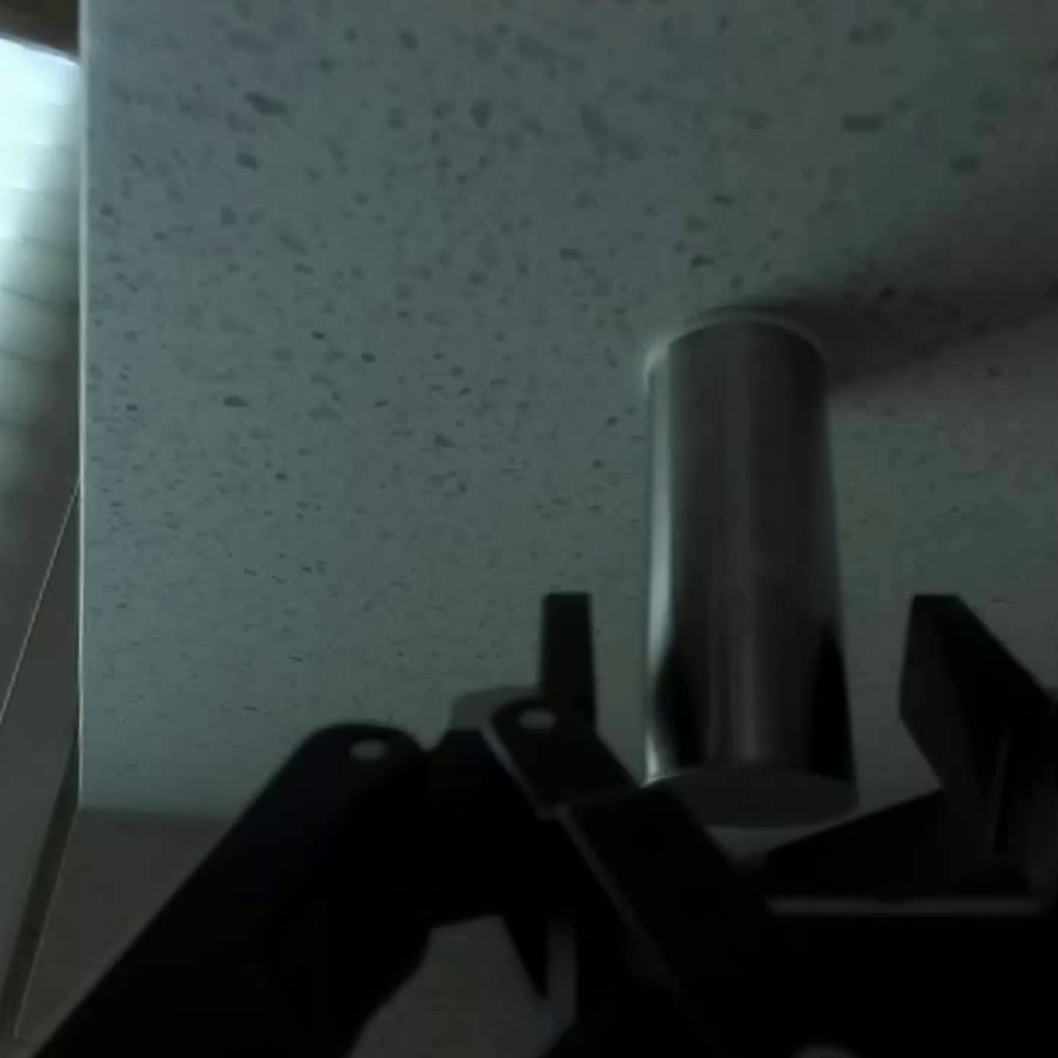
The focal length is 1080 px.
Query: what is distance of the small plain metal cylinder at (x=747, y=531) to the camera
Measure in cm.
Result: 16.4 cm
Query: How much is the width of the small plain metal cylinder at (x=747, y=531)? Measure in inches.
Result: 1.1 in
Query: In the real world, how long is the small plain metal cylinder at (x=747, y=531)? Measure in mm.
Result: 84 mm
